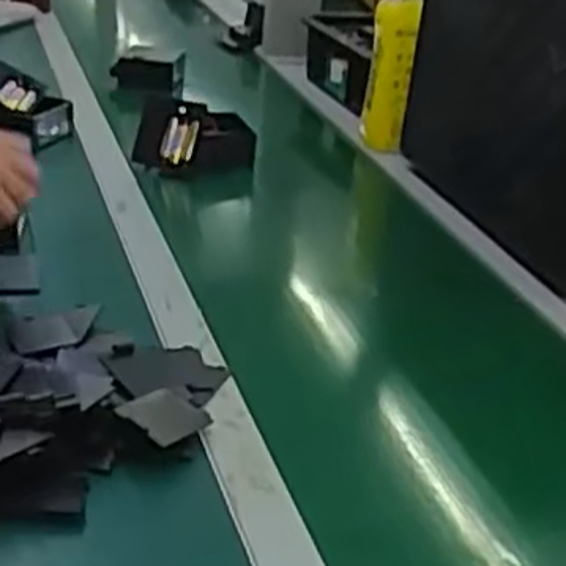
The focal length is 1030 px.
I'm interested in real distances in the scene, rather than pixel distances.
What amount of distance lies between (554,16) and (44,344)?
1.747ft

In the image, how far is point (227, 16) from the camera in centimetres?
222.6

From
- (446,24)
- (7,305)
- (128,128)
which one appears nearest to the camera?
(7,305)

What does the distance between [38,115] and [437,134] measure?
0.470 metres

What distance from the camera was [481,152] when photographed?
1.100 metres

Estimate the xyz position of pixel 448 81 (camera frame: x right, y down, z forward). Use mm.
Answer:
(182, -222, 1165)

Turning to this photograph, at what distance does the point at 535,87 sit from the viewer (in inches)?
39.60

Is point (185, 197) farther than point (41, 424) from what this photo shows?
Yes

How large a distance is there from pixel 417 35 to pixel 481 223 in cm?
27.7

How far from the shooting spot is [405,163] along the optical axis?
4.084 feet

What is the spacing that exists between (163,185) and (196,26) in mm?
1163

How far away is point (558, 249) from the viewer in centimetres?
112.0

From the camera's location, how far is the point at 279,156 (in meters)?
1.585

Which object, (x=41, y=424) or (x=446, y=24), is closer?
(x=41, y=424)

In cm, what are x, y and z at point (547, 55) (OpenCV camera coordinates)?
(23.9, -20.5, 96.1)

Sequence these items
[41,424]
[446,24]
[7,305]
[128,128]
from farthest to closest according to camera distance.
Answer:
1. [128,128]
2. [446,24]
3. [7,305]
4. [41,424]

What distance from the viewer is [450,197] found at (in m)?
1.153

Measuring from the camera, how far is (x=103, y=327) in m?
0.829

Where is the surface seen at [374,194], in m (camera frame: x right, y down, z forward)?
(0.117, -0.113, 1.344)

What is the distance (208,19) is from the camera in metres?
2.233

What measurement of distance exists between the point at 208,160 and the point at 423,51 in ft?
0.903

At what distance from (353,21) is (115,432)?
3.376 feet

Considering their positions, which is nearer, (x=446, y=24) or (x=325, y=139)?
(x=446, y=24)
